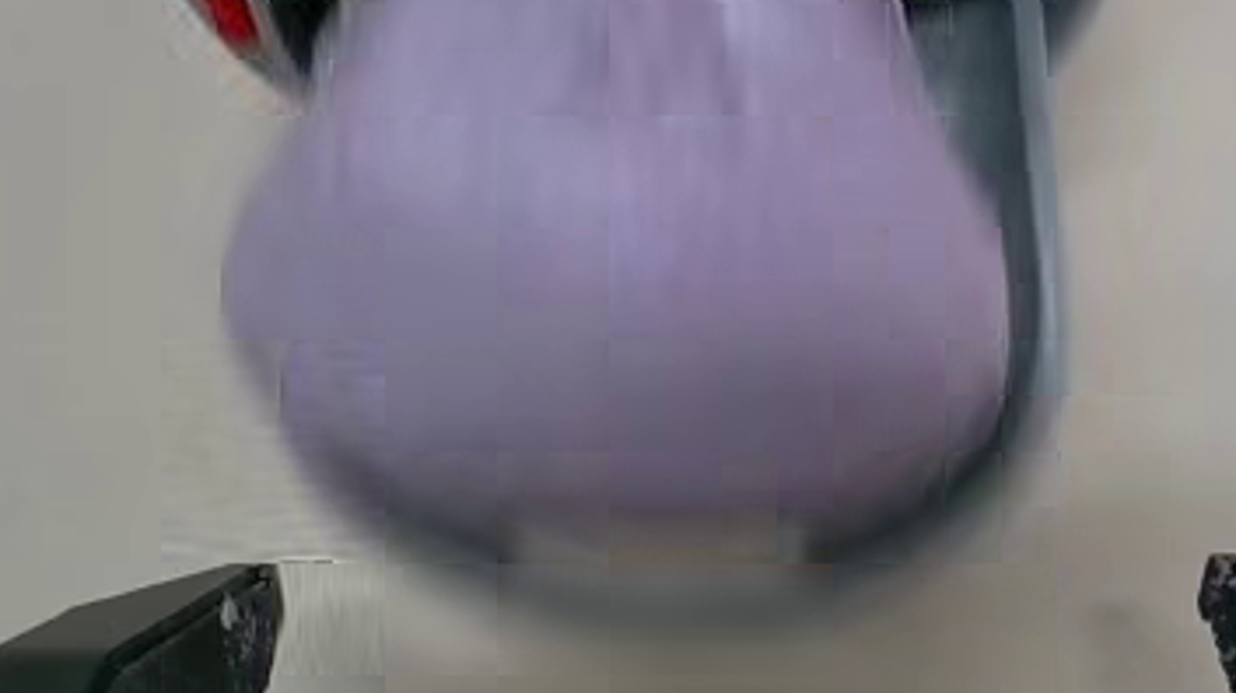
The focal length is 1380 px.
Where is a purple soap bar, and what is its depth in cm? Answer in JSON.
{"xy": [621, 236], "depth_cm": 7.8}
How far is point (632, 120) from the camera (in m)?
0.079
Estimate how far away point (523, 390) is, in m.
0.079
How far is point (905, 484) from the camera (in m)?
0.087
